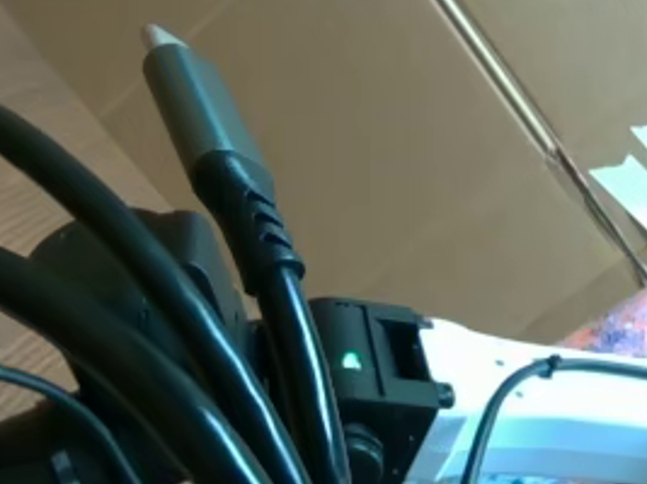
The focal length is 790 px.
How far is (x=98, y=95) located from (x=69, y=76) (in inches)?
1.68

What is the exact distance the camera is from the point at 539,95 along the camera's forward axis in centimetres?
95.0

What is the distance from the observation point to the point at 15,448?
1.029ft

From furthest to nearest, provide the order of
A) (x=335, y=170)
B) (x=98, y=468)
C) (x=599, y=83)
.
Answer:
1. (x=335, y=170)
2. (x=599, y=83)
3. (x=98, y=468)

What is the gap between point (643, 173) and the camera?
3.152 feet

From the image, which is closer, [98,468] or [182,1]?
[98,468]

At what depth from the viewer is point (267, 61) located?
0.983 meters

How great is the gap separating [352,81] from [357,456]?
71.8cm

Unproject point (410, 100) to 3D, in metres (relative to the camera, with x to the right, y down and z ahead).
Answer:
(0.107, -0.171, 0.972)

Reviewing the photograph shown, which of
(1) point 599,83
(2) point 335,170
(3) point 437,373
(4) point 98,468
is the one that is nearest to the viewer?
(4) point 98,468

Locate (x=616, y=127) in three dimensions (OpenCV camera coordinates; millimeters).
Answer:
(354, -138, 949)

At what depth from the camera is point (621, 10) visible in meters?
0.911

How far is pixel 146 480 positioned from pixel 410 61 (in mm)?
733

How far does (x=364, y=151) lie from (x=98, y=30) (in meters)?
0.361

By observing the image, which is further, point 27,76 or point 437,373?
point 27,76

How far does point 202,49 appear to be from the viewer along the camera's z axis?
3.250 feet

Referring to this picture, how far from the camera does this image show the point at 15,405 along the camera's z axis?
0.609 m

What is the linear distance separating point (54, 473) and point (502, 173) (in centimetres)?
77.0

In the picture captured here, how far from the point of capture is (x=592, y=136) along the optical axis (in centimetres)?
95.6

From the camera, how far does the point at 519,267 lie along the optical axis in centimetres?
101.6

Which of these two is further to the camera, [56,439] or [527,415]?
[527,415]

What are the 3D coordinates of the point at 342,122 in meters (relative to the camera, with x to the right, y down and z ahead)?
(0.025, -0.147, 0.990)

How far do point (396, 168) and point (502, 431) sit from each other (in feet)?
2.220
